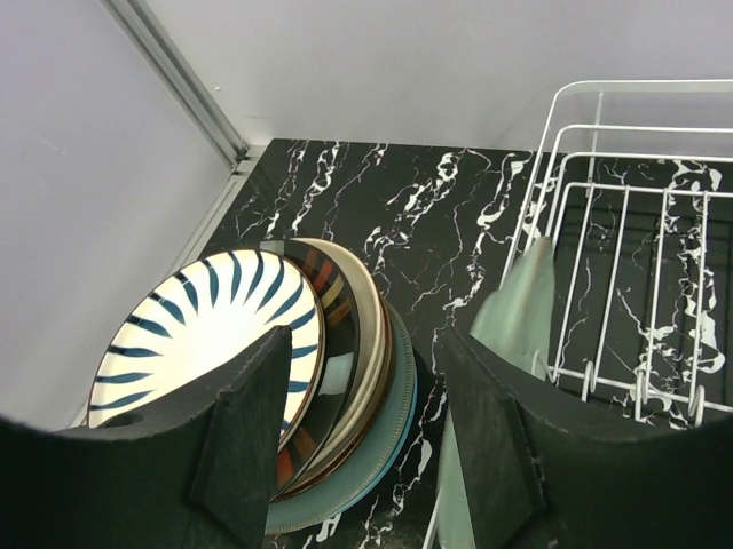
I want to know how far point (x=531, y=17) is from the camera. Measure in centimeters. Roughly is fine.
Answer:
37 centimeters.
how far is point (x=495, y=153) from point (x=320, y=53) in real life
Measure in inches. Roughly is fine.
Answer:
9 inches.
